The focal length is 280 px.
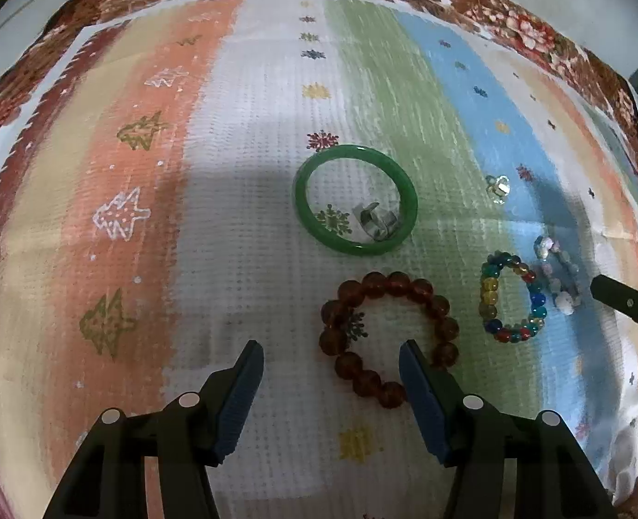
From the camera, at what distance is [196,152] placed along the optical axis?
163mm

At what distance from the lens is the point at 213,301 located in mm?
133

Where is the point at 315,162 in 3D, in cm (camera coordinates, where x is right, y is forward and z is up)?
(-0.2, 17.1, 6.0)

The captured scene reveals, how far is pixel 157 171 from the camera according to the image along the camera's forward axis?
156mm

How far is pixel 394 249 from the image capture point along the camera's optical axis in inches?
6.21

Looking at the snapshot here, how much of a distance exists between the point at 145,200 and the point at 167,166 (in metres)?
0.027

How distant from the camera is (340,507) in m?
0.100

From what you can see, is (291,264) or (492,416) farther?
(291,264)

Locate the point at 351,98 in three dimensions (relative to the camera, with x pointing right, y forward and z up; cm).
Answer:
(2.5, 20.1, 13.0)

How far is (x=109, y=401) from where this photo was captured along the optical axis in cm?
10.2

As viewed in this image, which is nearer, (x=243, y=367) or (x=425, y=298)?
(x=243, y=367)

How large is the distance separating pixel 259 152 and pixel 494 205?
0.173m

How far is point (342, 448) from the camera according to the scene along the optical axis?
0.372ft

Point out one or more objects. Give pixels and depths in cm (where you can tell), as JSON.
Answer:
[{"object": "amber bracelet", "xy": [388, 337]}, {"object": "small clear ring", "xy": [497, 188]}, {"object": "multicolored bracelet", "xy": [513, 305]}, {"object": "green bangle", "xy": [356, 199]}, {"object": "silver ring", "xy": [377, 225]}, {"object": "striped cloth", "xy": [243, 231], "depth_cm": 14.9}]

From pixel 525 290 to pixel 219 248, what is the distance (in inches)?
7.90

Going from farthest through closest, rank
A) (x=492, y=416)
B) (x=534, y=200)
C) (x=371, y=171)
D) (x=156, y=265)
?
(x=534, y=200)
(x=371, y=171)
(x=156, y=265)
(x=492, y=416)

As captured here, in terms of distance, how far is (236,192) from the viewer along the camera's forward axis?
157mm

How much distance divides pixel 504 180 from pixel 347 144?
0.137m
